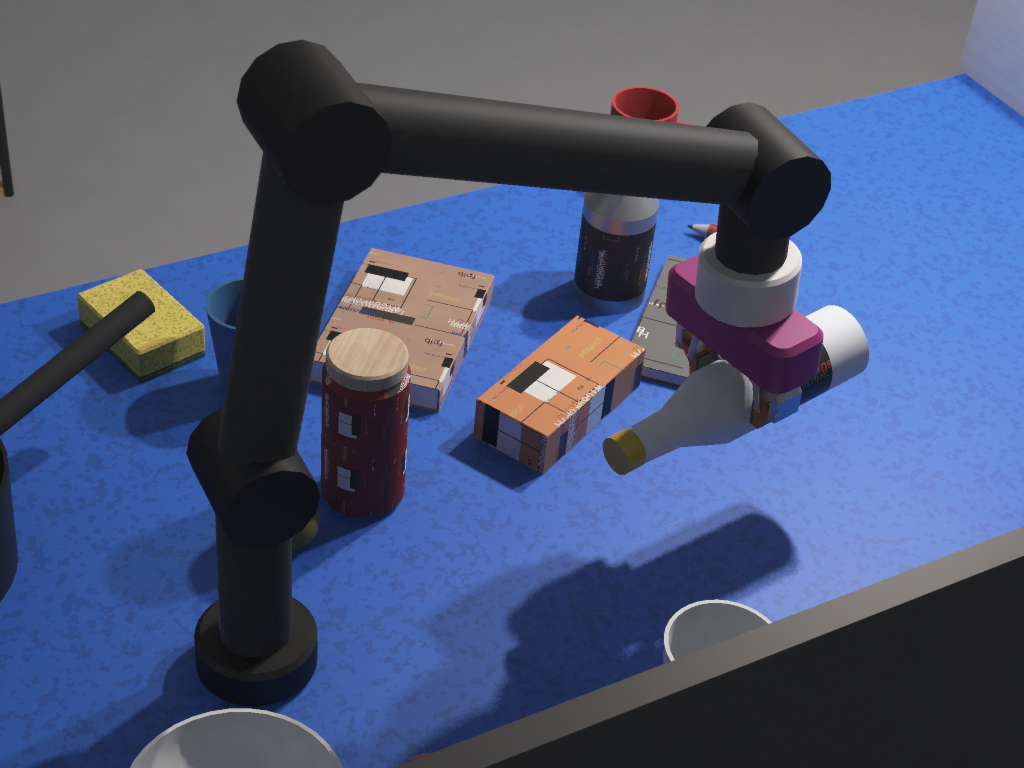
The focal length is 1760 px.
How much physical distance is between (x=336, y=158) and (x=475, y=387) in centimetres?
57.1

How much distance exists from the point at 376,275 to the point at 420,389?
0.16 metres

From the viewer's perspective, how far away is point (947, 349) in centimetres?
163.6

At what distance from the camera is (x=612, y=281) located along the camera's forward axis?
161.2 centimetres

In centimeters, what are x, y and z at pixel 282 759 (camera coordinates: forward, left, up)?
(119.4, 15.6, -25.5)

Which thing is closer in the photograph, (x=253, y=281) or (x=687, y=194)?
(x=253, y=281)

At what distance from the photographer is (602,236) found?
5.198ft

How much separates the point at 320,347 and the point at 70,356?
0.24 metres

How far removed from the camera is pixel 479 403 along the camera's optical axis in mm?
1464

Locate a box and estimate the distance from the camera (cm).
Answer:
[558,394], 147.6 cm

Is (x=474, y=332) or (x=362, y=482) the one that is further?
(x=474, y=332)

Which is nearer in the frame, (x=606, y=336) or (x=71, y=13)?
(x=606, y=336)

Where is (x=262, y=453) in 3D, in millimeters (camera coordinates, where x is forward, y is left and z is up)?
(1121, 159, -44)

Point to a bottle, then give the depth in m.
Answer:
[730, 398], 1.309 m

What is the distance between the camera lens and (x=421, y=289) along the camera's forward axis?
1.60 meters

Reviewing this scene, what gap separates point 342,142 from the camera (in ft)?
3.23

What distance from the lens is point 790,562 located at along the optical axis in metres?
1.41

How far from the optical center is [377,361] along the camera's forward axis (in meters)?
1.32

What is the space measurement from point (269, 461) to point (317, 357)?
39.6 cm
